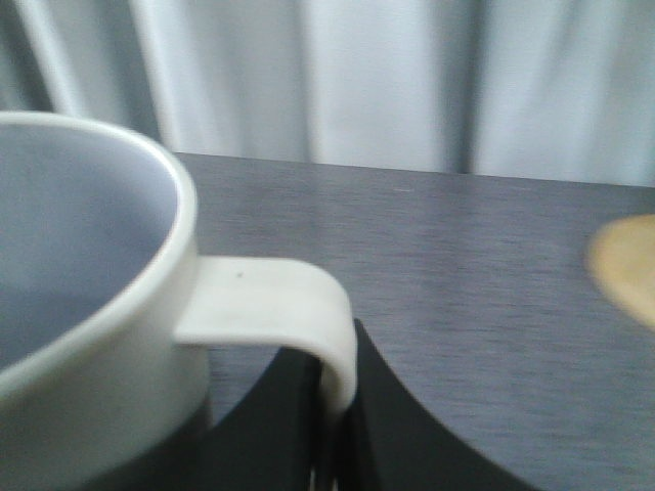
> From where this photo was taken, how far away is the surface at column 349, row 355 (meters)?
0.08 m
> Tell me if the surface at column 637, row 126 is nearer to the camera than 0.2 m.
nope
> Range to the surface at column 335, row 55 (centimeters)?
39 cm
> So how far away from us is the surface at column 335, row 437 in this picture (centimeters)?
9 cm
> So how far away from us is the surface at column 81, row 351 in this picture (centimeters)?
6 cm
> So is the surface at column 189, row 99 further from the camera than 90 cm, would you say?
nope
